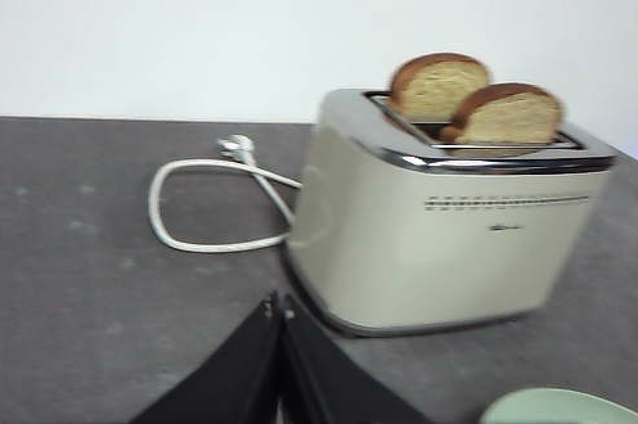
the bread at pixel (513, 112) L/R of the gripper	right
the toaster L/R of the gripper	right
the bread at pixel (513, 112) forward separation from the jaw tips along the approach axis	33.2 cm
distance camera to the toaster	44.5 cm
